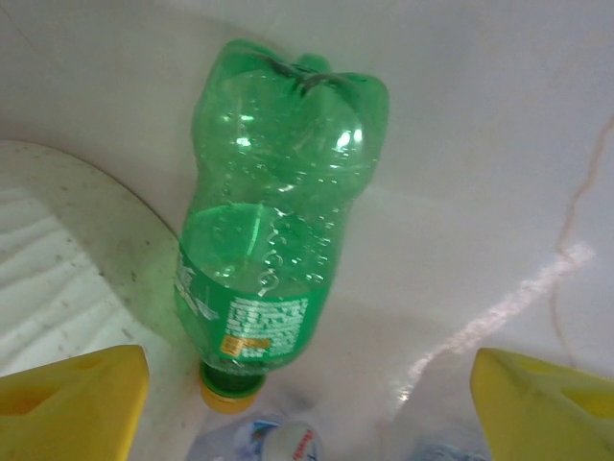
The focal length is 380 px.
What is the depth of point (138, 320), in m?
0.162
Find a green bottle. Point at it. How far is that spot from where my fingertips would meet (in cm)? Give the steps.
Where the fingertips would meet: at (310, 365), depth ≈ 9.4 cm
Green bottle: at (268, 240), depth ≈ 12.1 cm
Ahead = object depth - fingertip depth = 12.1 - 9.4 = 2.7 cm
Right of the fingertips ≈ -1.3 cm
Down from the fingertips ≈ -3.0 cm
Total distance = sqrt(ahead^2 + right^2 + down^2) = sqrt(2.7^2 + (-1.3)^2 + (-3.0)^2) = 4.2 cm
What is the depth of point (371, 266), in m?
0.173
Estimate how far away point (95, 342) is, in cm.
14.4
